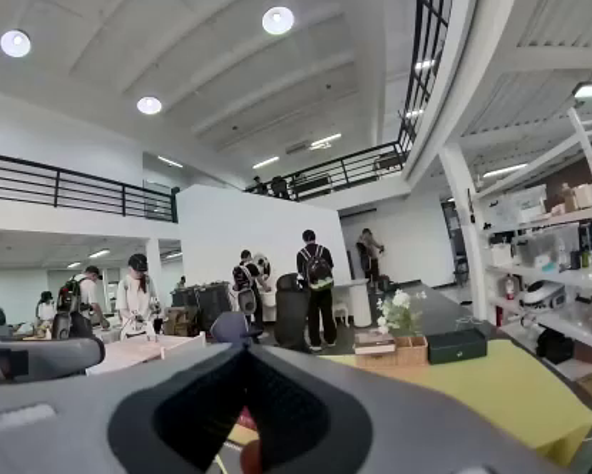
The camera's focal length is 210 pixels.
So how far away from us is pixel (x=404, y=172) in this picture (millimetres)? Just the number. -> 4852
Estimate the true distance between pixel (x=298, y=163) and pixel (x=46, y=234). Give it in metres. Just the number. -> 8.038
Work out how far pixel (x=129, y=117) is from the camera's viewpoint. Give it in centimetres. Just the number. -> 404.9
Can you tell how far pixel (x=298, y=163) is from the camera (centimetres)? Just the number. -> 829.9
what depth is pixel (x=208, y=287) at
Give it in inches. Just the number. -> 157.6
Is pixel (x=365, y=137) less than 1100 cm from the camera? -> yes
